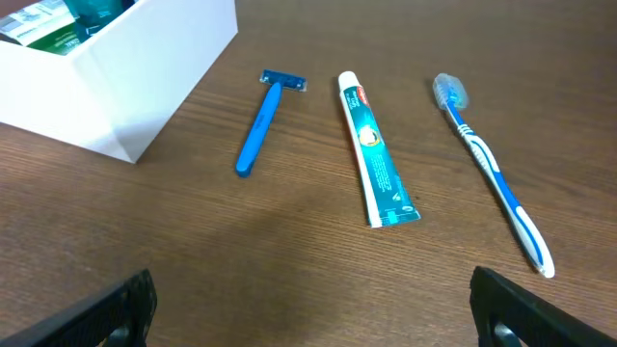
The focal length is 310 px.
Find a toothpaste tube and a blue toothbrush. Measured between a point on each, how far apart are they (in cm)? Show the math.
Toothpaste tube: pixel (392, 211), depth ≈ 21.6 cm
Blue toothbrush: pixel (450, 95), depth ≈ 28.3 cm
Difference across the image ≈ 12.0 cm
Depth difference = 28.3 - 21.6 = 6.7 cm
Straight-line distance = √(difference across the image² + depth difference²) = √(12.0² + 6.7²) = 13.7 cm
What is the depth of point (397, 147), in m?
0.261
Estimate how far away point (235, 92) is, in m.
0.288
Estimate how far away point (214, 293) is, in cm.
18.6
